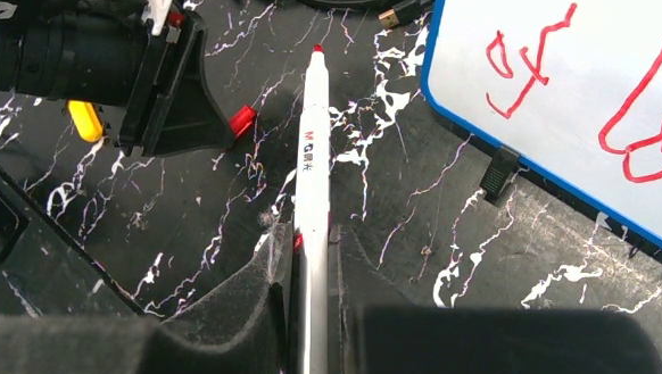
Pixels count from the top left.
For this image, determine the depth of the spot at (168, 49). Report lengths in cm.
29.4 cm
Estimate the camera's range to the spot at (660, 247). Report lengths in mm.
253 mm
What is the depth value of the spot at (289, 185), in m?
0.371 m
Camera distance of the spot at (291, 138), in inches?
14.9 in
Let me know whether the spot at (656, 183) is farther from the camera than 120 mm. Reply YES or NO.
YES
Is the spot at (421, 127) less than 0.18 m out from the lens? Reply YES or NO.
NO
